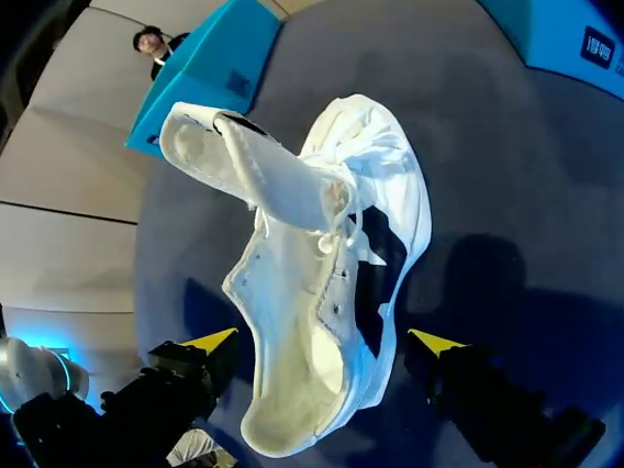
Is the distance from the camera to the point at (134, 268) greater than the distance to the point at (312, 100)?
1: Yes
2: No
1
Depth estimate for the point at (252, 385), please.
1: 0.566 meters
2: 0.260 meters
3: 0.383 meters
4: 0.834 meters
2
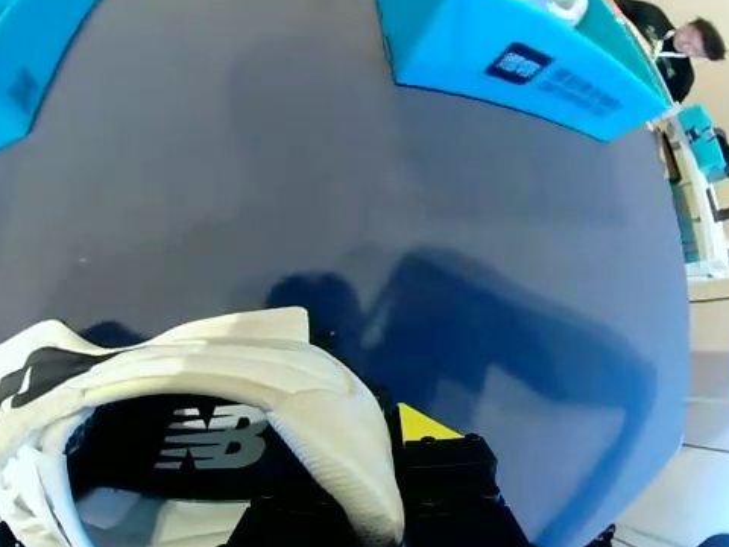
Is the distance from the camera to the point at (644, 239) greater than the distance to the point at (319, 41)?
1: Yes
2: No
1
Depth estimate for the point at (448, 277), please.
1: 0.143 meters
2: 0.473 meters
3: 0.260 meters
3
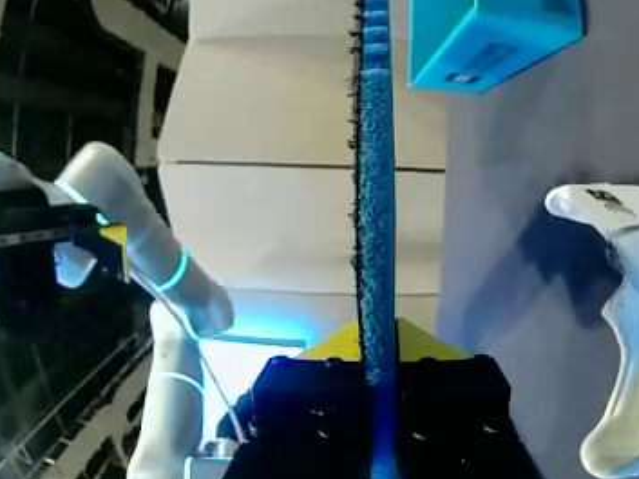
Is the distance from the camera to the insole at (371, 190) greater than the distance to the point at (419, 246)?
1: Yes
2: No
2
Depth estimate for the point at (592, 47), please.
1: 0.296 meters
2: 0.176 meters
3: 0.063 meters
4: 0.105 meters
1
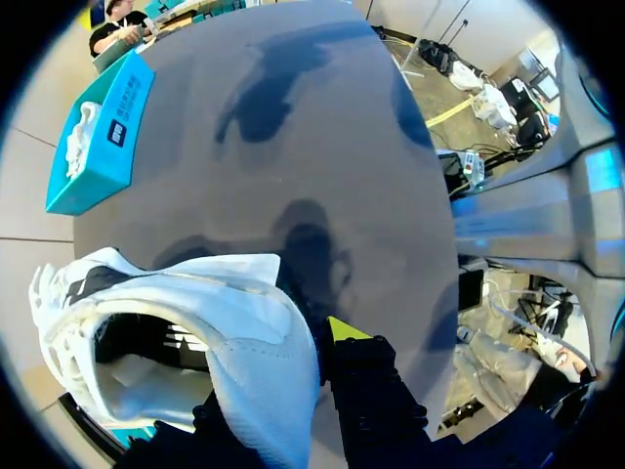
Is the distance from the camera to the point at (468, 123) greater than the distance to the point at (264, 280)?
1: No
2: Yes
2
Depth estimate for the point at (437, 246), please.
1: 0.560 meters
2: 0.329 meters
2
